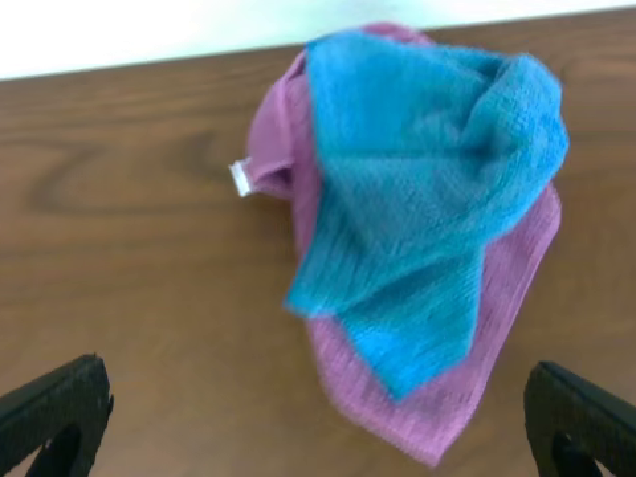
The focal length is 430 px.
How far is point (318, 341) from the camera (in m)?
0.231
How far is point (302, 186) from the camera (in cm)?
24.5
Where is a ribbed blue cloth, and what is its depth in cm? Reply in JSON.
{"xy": [441, 133], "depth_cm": 22.5}
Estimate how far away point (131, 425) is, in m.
0.221
